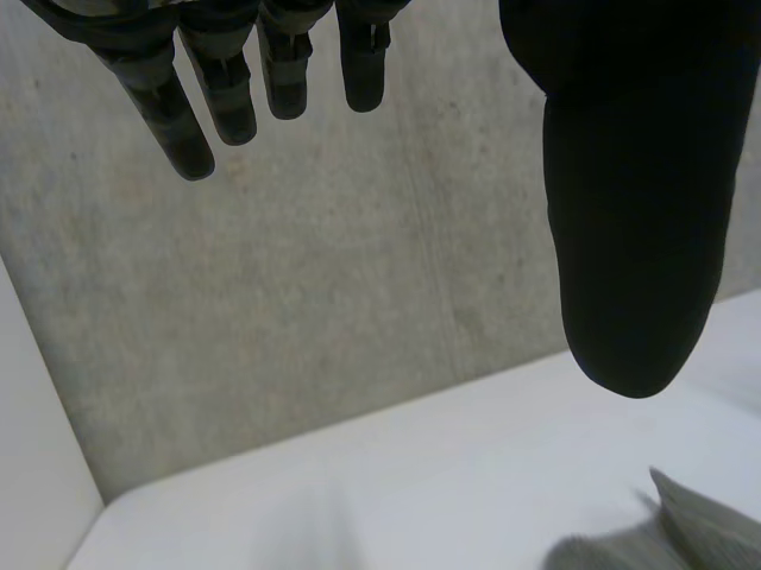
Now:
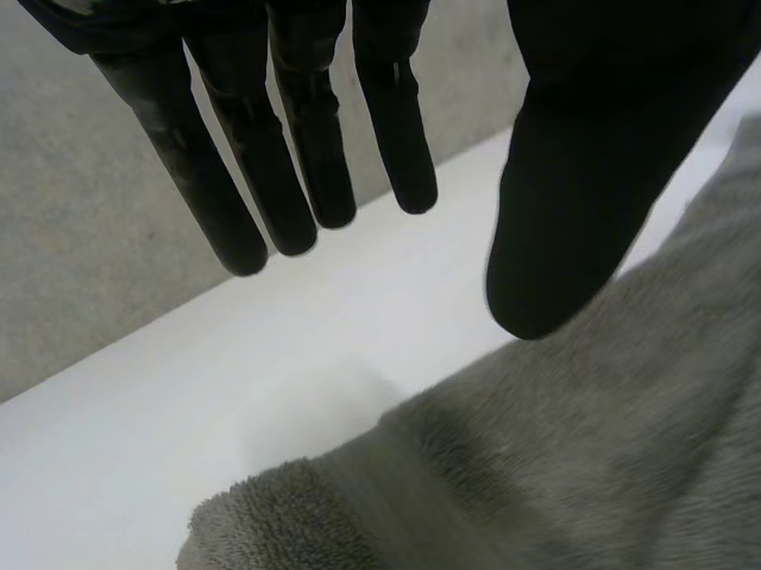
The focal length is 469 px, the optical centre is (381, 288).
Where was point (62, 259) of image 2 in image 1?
[252, 370]
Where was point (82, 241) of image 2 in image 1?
[270, 359]
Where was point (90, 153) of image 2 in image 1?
[297, 293]
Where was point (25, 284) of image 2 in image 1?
[220, 384]
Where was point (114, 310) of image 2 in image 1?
[277, 418]
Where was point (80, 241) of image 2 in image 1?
[269, 359]
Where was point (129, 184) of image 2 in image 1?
[317, 321]
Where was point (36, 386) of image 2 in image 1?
[202, 467]
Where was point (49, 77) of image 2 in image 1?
[286, 235]
